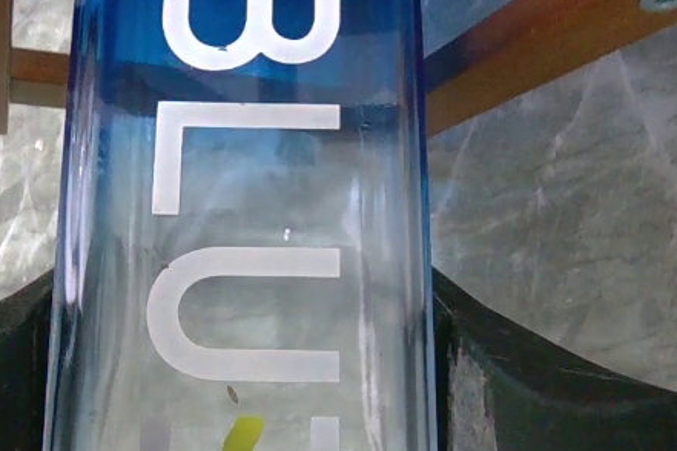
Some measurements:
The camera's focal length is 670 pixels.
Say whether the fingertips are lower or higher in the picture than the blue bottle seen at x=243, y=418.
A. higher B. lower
A.
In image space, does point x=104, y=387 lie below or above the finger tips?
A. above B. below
B.
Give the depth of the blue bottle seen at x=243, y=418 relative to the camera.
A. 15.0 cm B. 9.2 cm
B.
